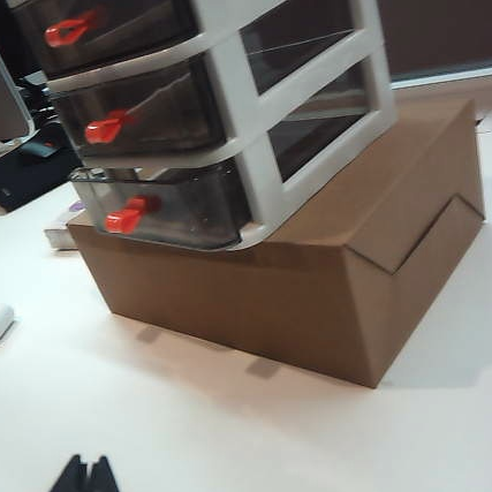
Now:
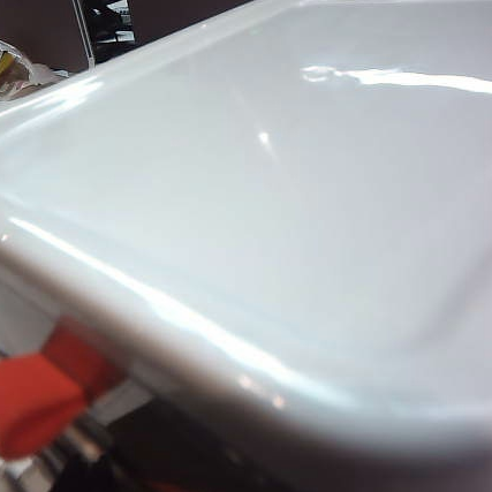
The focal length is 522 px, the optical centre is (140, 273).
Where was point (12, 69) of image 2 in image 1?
out of view
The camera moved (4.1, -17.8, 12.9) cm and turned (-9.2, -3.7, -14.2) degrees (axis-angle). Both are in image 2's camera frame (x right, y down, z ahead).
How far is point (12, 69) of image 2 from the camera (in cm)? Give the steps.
Same point in image 1: out of view, so can't triangulate
Depth by eye ≈ 119.9 cm
